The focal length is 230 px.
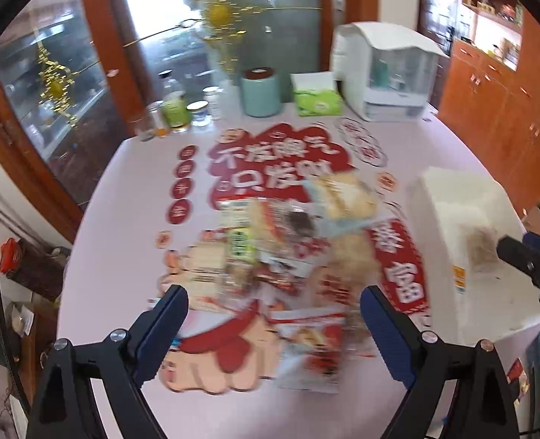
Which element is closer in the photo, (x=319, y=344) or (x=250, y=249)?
(x=319, y=344)

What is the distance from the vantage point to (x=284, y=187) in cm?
45.1

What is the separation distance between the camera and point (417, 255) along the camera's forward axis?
33.7cm

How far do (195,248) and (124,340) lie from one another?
330mm

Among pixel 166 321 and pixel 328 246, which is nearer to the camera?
pixel 166 321

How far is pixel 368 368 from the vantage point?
0.245 meters

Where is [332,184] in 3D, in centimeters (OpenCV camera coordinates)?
(11.2, -6.4, 40.6)

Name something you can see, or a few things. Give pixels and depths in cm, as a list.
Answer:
- table (123, 196): 48.9 cm

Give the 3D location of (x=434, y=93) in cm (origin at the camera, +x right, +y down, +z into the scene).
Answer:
(206.3, -160.4, 203.2)

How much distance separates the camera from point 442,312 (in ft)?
0.761

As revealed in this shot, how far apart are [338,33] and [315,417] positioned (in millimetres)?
825

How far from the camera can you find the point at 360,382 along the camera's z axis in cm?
23.5

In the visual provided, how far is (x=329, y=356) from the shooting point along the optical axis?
22.9 centimetres

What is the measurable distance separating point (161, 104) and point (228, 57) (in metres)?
0.243

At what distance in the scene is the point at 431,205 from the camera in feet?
0.971

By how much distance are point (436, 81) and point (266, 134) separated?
9.457ft

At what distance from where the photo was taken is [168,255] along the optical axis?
0.380 meters

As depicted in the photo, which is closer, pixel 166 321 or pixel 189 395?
pixel 166 321
